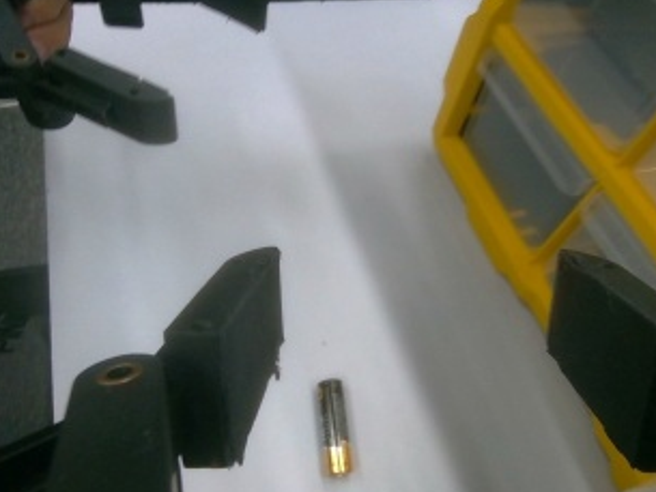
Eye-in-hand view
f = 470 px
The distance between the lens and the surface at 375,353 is 11 inches.
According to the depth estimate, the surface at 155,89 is 6 inches from the camera.
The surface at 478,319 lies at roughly 12 inches from the camera.
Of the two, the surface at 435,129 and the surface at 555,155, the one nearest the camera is the surface at 555,155.
